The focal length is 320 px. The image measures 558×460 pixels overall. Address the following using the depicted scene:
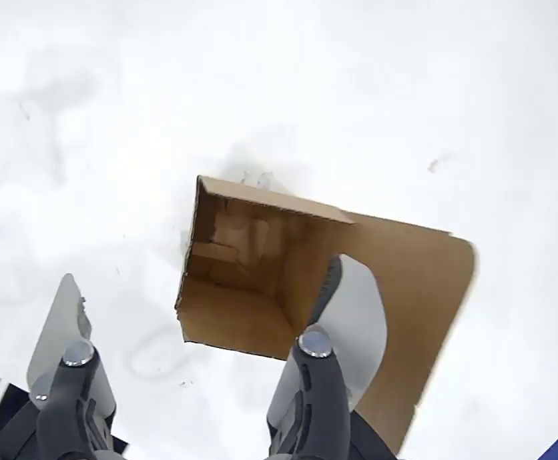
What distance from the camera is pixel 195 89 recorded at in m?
0.239

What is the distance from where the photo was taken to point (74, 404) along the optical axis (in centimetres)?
6.3

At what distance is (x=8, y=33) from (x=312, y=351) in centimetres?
30.1

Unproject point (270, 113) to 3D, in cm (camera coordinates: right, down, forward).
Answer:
(-0.8, -8.8, 25.1)

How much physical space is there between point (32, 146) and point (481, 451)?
0.511 metres

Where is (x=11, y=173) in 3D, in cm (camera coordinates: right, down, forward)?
(-21.2, -4.8, 22.1)

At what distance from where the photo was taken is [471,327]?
0.309 m

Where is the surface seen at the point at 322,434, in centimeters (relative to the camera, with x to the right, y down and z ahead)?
(0.9, 4.3, 6.6)

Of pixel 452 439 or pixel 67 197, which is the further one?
pixel 452 439

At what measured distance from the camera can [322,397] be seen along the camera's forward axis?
7.3cm

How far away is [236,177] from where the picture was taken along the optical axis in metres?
0.254

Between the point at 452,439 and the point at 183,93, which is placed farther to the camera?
the point at 452,439

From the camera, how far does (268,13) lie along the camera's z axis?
0.240 metres

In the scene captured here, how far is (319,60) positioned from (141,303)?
0.776ft

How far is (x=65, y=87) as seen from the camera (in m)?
0.221

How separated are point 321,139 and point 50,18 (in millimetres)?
219

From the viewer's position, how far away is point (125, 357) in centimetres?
26.0

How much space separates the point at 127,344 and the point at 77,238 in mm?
103

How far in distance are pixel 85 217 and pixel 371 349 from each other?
239 mm

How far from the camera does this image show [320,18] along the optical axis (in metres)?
0.247
